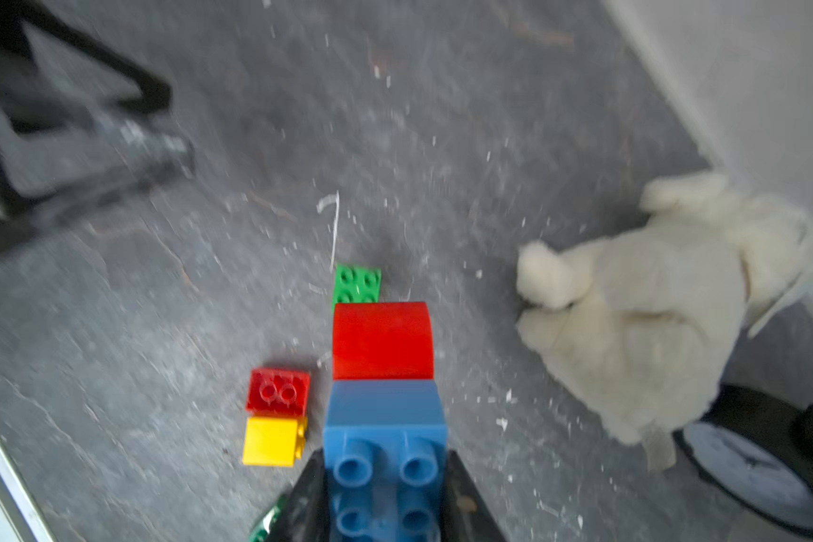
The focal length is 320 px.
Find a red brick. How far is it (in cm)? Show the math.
Location: (381, 341)
Edge pixels: (333, 341), (432, 340)
Apparent size = √((432 − 333)² + (341 − 340)²) = 99 px
True size ≈ 3.1 cm
Depth = focal length × true size / apparent size = 320 × 3.1 / 99 = 10.0 cm
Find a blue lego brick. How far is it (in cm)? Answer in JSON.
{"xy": [384, 461], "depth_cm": 7.9}
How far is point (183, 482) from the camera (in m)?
0.263
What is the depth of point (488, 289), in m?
0.307
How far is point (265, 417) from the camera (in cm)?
25.0
